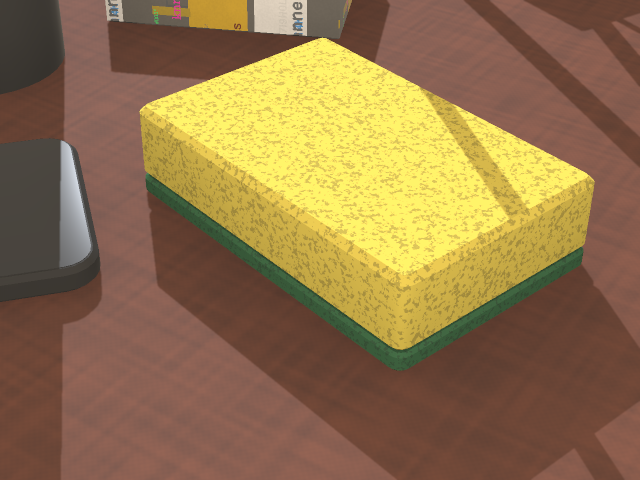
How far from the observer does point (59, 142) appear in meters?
0.388

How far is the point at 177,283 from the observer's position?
1.123 feet

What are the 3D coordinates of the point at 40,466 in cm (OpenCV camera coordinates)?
(-6.5, 5.2, 28.5)

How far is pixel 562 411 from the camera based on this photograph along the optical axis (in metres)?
0.302

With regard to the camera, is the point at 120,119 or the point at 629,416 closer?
the point at 629,416

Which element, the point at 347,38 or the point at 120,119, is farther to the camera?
the point at 347,38

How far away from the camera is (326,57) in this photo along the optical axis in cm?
39.0

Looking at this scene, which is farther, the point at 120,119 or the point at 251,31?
the point at 251,31

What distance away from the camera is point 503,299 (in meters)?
0.329

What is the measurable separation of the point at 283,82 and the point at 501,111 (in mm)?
87

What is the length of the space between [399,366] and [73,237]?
0.101 meters

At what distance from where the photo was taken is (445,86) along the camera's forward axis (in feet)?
1.434

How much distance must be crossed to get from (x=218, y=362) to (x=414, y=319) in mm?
52

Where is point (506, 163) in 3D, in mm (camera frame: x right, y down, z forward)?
(51, -21, 339)

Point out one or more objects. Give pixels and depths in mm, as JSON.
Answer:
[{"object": "sponge", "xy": [367, 196], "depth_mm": 325}]

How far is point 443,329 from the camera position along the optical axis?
0.317m

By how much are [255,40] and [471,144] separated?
14.5 cm

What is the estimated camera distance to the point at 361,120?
35.7 centimetres
